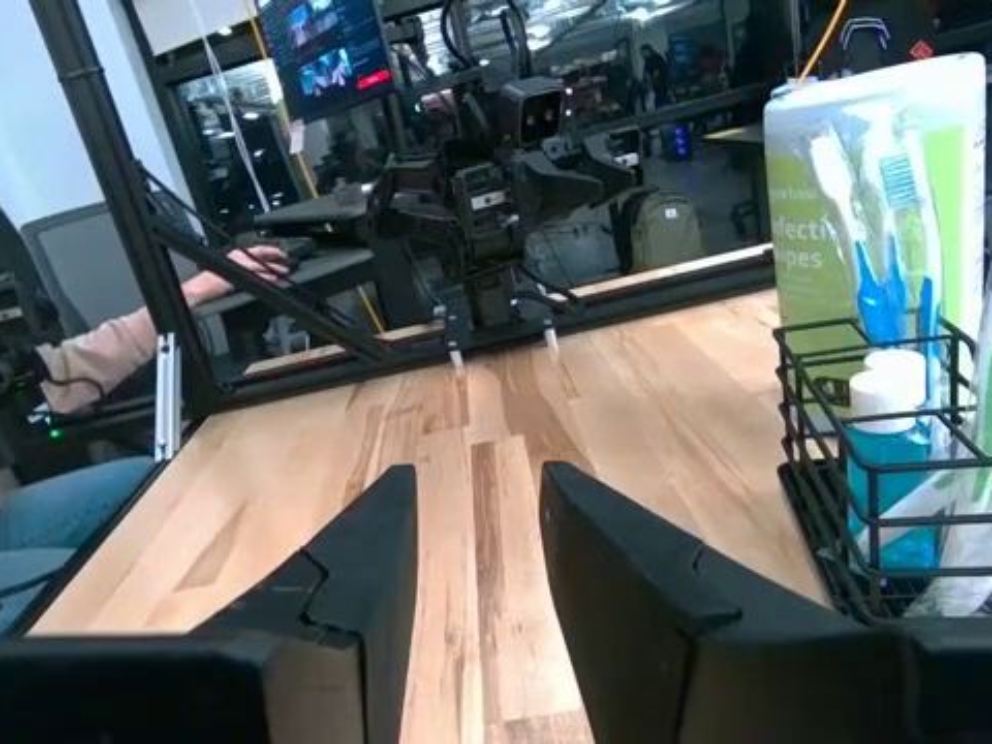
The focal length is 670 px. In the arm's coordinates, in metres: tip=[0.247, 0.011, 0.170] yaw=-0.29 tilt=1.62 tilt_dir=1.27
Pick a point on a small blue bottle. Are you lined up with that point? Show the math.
Small blue bottle: pixel (891, 443)
Where the gripper would land, going straight down: below the picture
Offset right in the picture ≈ 0.160 m
Offset up in the picture ≈ 0.153 m
Picture right, in the arm's axes = (cos(yaw), sin(yaw)) = (cos(-0.29), sin(-0.29)) = (0.958, -0.286)
Picture up, in the arm's axes = (-sin(yaw), cos(yaw)) = (0.286, 0.958)
Move = offset right × picture right + offset up × picture up = 0.160 × (0.958, -0.286) + 0.153 × (0.286, 0.958) = (0.197, 0.101) m
Target = tip + move = (0.247, 0.011) + (0.197, 0.101) = (0.444, 0.112) m
Length of the move = √(0.197² + 0.101²) = 0.221 m
Lined up (within 0.02 m)? 0.221 ≥ 0.02, so no
